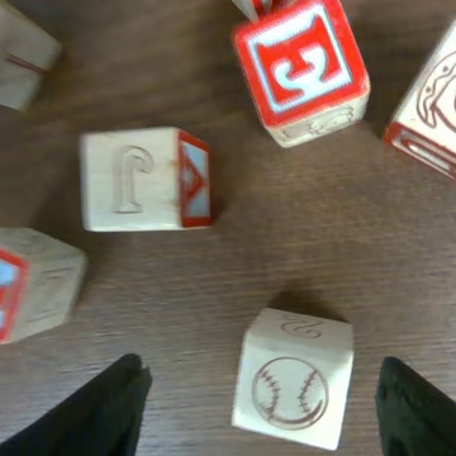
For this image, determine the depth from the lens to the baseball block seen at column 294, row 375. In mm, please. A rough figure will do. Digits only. 114
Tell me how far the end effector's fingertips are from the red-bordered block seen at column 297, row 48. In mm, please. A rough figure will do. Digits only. 86
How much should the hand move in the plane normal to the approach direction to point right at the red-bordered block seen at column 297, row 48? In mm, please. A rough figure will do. right: 10 / up: 69
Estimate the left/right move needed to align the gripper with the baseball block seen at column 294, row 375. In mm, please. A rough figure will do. right: 10
